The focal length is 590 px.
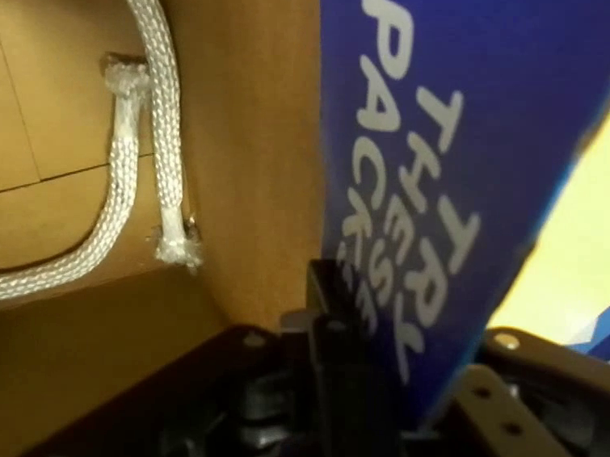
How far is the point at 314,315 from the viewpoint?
14.5cm

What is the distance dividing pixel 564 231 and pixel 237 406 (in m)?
0.455

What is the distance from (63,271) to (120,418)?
0.753 ft

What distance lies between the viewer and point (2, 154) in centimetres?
26.3

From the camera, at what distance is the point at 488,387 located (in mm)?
103

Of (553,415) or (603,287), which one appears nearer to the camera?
(553,415)

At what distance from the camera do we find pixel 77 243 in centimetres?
30.4

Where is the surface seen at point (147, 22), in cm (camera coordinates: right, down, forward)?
(-6.8, -9.0, 24.9)

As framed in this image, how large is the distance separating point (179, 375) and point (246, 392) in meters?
0.014

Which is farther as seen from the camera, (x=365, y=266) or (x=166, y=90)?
(x=166, y=90)

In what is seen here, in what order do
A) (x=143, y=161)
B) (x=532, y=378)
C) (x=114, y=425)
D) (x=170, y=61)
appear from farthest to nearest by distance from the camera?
(x=143, y=161)
(x=170, y=61)
(x=532, y=378)
(x=114, y=425)

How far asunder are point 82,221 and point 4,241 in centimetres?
4.0

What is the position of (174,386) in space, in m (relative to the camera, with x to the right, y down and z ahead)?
(-0.023, 0.028, 0.104)

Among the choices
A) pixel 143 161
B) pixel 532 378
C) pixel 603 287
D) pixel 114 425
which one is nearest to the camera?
pixel 114 425

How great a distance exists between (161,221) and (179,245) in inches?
0.64

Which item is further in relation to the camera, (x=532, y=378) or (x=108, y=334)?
(x=108, y=334)

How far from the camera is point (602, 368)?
0.120 m

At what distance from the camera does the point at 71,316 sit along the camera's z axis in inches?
11.87

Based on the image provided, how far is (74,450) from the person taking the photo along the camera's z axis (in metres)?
0.087

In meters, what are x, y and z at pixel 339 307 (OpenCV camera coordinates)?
(0.008, 0.019, 0.142)

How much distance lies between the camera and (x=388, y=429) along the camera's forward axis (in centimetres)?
9.1

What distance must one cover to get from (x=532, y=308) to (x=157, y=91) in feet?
1.384

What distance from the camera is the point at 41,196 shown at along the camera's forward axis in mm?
281
